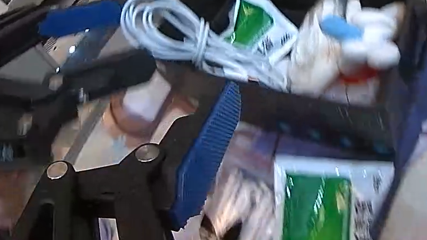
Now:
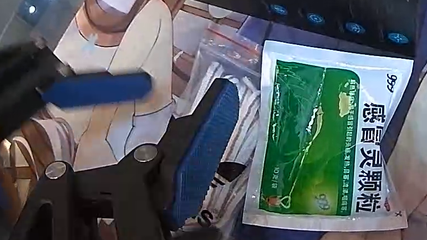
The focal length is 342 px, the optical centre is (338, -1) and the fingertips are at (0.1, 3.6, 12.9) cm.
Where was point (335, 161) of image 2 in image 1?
out of view
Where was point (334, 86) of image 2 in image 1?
[332, 189]
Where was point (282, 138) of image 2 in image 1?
[293, 229]
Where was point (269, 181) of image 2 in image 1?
out of view
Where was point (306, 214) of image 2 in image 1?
out of view
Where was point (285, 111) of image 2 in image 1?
[295, 210]
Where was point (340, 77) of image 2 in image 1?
[336, 183]
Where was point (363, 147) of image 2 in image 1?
[356, 234]
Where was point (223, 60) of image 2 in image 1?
[242, 167]
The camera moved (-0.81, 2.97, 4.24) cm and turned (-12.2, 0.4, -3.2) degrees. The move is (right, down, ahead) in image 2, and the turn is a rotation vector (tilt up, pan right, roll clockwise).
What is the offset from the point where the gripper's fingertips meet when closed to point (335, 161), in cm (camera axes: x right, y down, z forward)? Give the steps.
In image 1: out of view, so can't triangulate
Depth by eye ≈ 13.3 cm
Right of the camera ≈ -0.2 cm
Down from the camera ≈ 6.8 cm
From the fingertips = (right, down, depth) - fingertips = (-0.2, 6.8, 13.3) - (0.1, 3.6, 12.9) = (-0.3, 3.2, 0.4) cm
If I closed now, would that point be between the fingertips? no
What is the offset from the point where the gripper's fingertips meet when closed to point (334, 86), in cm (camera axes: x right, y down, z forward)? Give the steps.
In image 1: (332, 189)
Lens distortion: too large to triangulate
Depth by eye ≈ 14.7 cm
Right of the camera = (x - centre x) · depth / focal length = (334 - 338) · 14.7 / 342 = -0.2 cm
Down from the camera = (y - centre y) · depth / focal length = (86 - (-1)) · 14.7 / 342 = 3.7 cm
From the fingertips = (right, down, depth) - fingertips = (-0.2, 3.7, 14.7) - (0.1, 3.6, 12.9) = (-0.3, 0.1, 1.8) cm
If I closed now, would that point be between the fingertips? no
